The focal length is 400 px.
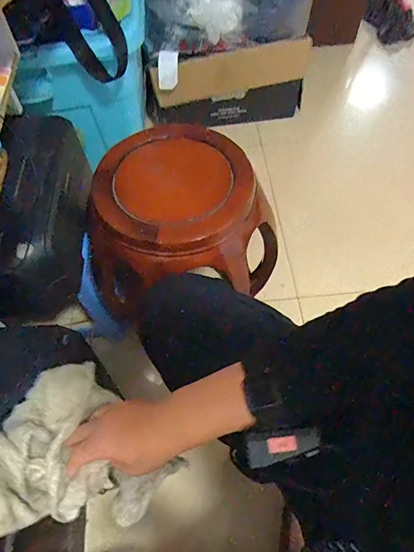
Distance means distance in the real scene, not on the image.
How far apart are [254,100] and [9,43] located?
776 mm

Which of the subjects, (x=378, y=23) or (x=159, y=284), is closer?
(x=159, y=284)

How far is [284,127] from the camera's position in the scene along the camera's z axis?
1.384 metres

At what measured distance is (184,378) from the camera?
1.881ft

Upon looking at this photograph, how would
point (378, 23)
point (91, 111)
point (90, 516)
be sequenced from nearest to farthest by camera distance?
1. point (90, 516)
2. point (91, 111)
3. point (378, 23)

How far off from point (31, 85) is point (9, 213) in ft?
1.389

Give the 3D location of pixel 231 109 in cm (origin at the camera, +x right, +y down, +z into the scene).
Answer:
(8.0, -53.6, 128.3)

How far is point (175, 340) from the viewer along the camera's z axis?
59.8 centimetres

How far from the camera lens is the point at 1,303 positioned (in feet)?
1.982

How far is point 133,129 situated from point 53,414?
2.564 ft

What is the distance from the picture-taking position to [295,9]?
1135mm

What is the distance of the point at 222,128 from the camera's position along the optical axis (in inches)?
52.13

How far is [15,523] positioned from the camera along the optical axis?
0.406 meters

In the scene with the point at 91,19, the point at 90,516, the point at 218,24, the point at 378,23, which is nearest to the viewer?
the point at 90,516

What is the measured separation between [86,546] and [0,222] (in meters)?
0.610

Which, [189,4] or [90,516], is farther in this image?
[189,4]

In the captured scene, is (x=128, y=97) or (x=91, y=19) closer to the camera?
(x=91, y=19)

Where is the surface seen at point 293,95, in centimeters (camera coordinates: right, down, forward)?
(27.5, -57.4, 126.2)

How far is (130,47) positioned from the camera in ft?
3.042

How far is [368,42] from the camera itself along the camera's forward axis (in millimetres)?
1531

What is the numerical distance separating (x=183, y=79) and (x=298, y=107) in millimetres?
401

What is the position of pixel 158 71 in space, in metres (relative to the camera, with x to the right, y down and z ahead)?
(-0.140, -0.588, 1.141)

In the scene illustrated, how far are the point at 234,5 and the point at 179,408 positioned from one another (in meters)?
1.085
